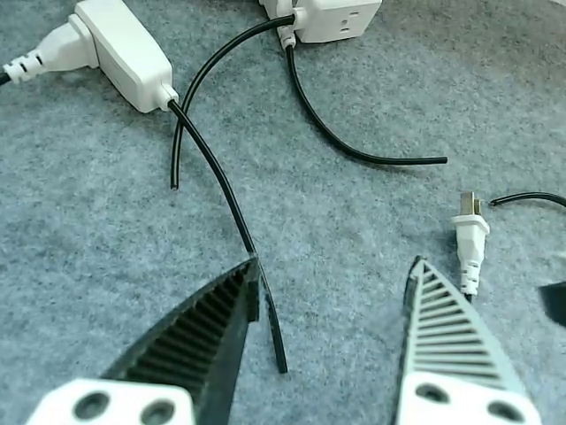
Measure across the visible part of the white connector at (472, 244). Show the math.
Actual size: about 5.3 cm
Edge pixels: (466, 192), (478, 285)
Size in the image = sqrt((478 - 466)^2 + (285 - 192)^2) = 94 px
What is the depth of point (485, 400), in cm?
7.5
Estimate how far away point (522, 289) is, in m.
0.219
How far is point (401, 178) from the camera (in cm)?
22.6
